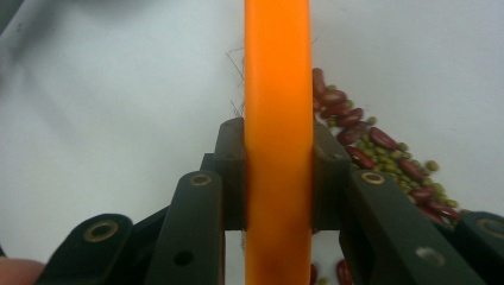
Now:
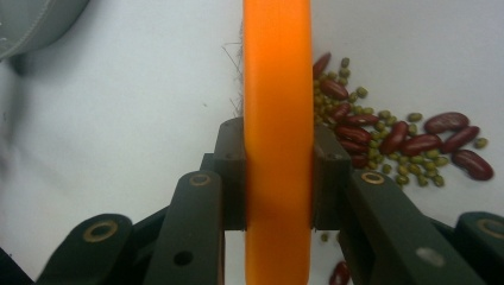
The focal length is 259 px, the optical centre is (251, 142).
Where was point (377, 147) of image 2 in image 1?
hidden
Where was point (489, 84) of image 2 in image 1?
out of view
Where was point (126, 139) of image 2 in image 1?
[169, 117]
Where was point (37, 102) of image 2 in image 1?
[68, 31]
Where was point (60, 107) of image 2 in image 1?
[96, 48]
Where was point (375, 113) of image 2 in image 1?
[457, 204]
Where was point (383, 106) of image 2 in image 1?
[468, 201]
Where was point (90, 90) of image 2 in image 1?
[143, 47]
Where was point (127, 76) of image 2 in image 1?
[195, 52]
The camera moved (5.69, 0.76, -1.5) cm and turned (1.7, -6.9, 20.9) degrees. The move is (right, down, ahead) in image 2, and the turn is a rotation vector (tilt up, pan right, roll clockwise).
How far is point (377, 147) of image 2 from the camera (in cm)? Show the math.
Same point in image 1: hidden, so can't triangulate
Depth by eye ≈ 12.1 cm
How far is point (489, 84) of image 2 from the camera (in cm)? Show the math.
Same point in image 1: out of view, so can't triangulate
Depth by eye ≈ 10.6 cm
